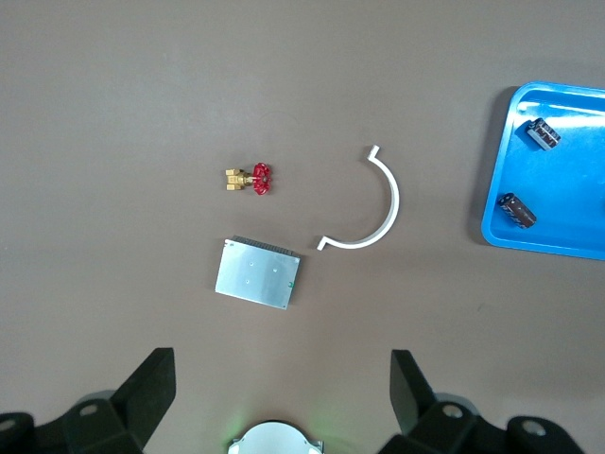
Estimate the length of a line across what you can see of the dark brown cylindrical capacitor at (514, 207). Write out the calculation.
Physical size ~ 6.7 cm
Edges: (502, 195), (530, 225)
Size in pixels = sqrt((530 - 502)**2 + (225 - 195)**2) = 41 px
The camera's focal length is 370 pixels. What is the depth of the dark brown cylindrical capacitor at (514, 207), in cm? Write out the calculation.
Distance = focal length * physical size / size in pixels = 370 * 6.7 / 41 = 60.5 cm
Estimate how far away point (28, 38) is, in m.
0.591
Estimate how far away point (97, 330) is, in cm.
70.4
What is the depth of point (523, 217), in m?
0.602
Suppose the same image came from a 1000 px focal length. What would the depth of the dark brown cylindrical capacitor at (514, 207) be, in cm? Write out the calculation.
Distance = focal length * physical size / size in pixels = 1000 * 6.7 / 41 = 163.4 cm
